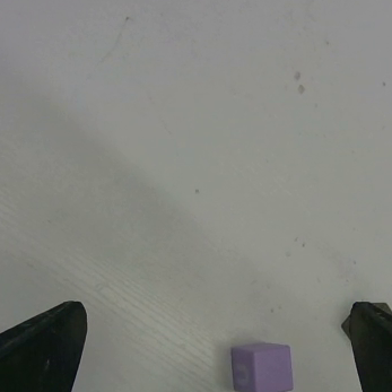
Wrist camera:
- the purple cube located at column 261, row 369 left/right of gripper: right
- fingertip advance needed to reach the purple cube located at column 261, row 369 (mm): 54
